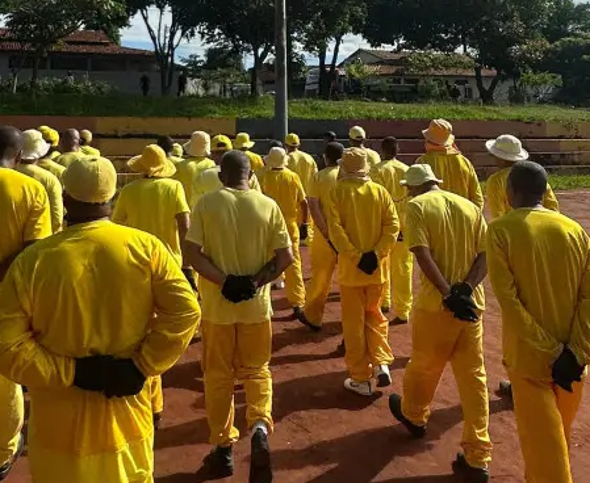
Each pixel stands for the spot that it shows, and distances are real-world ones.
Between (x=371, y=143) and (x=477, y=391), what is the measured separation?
18455 mm

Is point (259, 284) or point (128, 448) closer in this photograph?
point (128, 448)

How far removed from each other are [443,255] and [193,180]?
12.3 feet

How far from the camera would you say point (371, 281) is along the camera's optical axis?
601 centimetres

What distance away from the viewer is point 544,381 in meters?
3.81

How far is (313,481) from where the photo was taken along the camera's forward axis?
15.8ft

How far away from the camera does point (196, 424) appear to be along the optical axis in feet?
18.4

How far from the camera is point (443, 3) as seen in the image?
37655mm

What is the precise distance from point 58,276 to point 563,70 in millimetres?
53455

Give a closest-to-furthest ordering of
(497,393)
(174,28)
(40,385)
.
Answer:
(40,385) < (497,393) < (174,28)

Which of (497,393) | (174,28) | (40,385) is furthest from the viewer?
(174,28)

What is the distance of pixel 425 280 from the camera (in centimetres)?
490

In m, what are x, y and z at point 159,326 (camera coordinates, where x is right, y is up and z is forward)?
(-0.58, -0.35, 2.97)

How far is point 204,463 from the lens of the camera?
4915mm

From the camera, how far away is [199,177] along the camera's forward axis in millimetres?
7500

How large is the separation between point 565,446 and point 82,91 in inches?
950

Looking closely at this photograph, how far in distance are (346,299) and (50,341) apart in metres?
3.62

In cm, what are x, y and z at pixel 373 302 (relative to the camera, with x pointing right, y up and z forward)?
(65, -50, 611)

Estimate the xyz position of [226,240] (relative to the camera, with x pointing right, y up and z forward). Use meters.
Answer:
(-0.48, 0.01, 4.80)

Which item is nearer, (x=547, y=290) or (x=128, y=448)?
(x=128, y=448)

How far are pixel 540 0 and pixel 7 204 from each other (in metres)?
38.4

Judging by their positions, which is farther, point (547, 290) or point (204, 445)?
point (204, 445)

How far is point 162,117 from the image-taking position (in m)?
21.4
